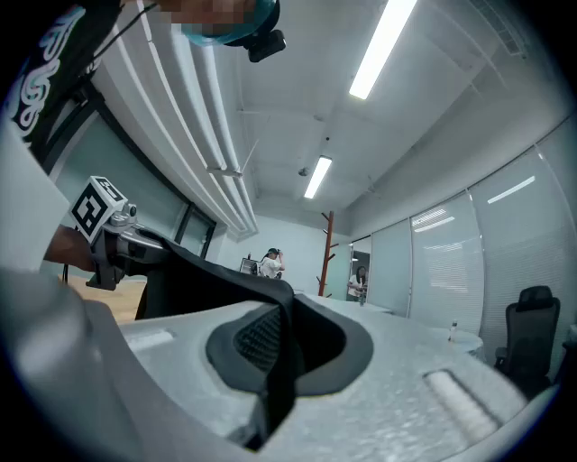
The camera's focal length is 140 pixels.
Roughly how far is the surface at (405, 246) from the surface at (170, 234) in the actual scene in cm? 390 centimeters.
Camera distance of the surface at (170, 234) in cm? 163 centimeters.
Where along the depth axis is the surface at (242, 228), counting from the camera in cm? 367 centimeters.
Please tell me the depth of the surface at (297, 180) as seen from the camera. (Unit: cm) 347 centimeters.
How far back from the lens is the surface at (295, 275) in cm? 358 centimeters.
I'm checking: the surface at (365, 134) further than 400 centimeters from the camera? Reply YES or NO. NO.
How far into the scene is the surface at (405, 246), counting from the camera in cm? 206 centimeters.
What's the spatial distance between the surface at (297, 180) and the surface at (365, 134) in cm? 194 centimeters.
